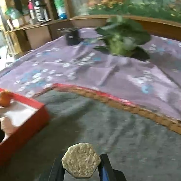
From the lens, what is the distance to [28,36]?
1681mm

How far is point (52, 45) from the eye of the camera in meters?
0.59

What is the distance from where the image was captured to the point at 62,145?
0.20 metres

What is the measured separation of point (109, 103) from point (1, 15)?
236.7 cm

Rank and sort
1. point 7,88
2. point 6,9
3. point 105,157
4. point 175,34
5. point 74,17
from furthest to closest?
point 6,9 > point 74,17 > point 175,34 > point 7,88 > point 105,157

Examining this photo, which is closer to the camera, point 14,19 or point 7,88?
point 7,88

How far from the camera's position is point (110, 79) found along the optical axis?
32.4 centimetres

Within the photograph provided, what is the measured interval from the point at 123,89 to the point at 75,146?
0.677ft

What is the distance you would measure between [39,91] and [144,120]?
0.754 feet

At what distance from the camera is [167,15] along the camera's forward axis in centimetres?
100.8

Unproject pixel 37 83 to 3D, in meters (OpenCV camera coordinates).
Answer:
(-0.130, -0.021, 0.358)

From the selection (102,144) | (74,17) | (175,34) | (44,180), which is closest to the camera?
(44,180)

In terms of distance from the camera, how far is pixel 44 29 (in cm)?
150.0

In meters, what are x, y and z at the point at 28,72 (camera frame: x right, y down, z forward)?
(-0.183, -0.060, 0.424)

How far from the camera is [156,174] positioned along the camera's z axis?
0.477ft

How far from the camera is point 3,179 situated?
5.89 inches

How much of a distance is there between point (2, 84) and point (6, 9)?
1.89m

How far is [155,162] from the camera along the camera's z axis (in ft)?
0.52

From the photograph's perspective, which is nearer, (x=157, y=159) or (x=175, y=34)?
(x=157, y=159)

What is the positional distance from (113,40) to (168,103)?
234 millimetres

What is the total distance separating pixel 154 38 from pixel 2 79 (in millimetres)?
582

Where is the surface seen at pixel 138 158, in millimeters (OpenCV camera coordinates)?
(62, 83, 167)
